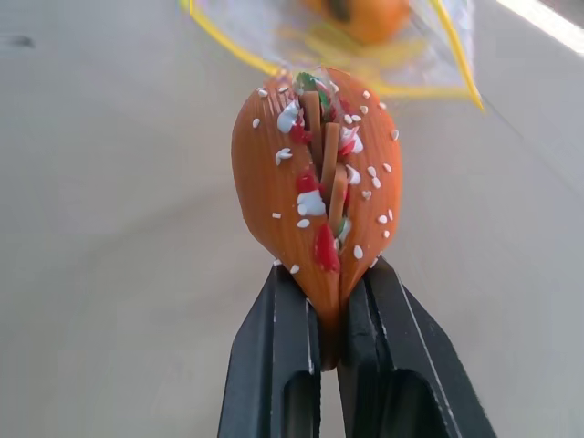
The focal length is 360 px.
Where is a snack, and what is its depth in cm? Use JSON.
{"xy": [321, 209], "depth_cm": 7.3}
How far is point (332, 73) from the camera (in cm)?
9.6
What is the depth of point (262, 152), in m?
0.082
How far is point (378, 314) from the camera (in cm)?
6.5
